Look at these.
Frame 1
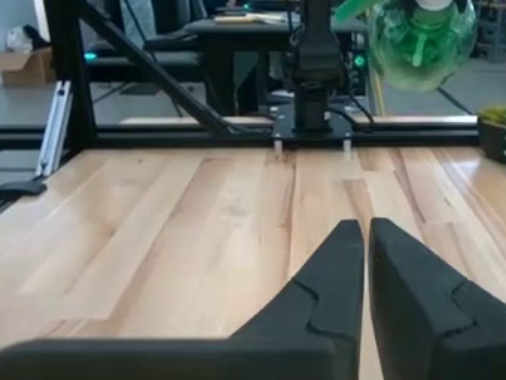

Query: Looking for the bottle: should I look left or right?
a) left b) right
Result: b
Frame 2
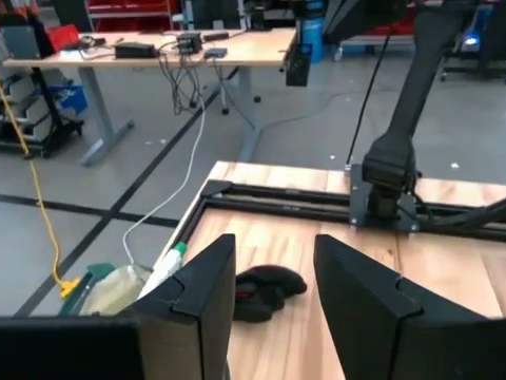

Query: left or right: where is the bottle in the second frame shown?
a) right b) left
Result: b
